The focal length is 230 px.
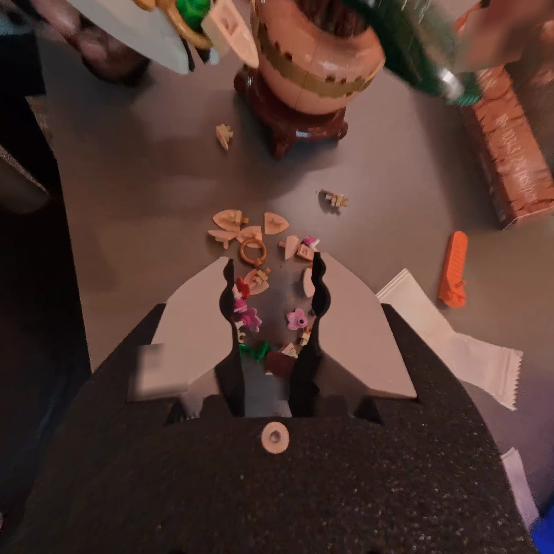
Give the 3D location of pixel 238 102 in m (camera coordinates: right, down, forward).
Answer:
(-0.030, -0.137, 0.183)

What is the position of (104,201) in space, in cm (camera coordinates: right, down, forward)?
(-10.7, -4.7, 14.4)

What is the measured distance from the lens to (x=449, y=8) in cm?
28.2

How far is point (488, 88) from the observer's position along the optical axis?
195 millimetres

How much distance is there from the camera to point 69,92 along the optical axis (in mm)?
151

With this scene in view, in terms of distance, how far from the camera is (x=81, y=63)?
0.16 m

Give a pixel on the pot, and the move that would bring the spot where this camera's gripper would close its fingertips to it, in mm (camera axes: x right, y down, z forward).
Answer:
(314, 69), offset (21, -99, -20)

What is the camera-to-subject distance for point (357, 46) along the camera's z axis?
0.12 m

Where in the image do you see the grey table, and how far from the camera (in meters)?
(150,194), 0.152 meters

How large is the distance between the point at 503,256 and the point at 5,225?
473 millimetres

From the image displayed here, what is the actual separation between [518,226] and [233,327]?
0.32 m

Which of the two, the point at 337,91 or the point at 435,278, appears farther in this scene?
the point at 435,278

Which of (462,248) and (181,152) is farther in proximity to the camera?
(462,248)

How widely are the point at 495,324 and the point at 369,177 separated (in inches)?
6.77

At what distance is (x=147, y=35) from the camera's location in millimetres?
69

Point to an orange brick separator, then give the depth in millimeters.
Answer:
[454,269], 198 millimeters

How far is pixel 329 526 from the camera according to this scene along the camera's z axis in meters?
0.04

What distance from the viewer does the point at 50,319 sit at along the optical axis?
20.1 cm

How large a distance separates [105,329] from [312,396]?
4.98 inches

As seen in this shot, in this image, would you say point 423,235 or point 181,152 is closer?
point 181,152

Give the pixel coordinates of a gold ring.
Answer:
(253, 250)
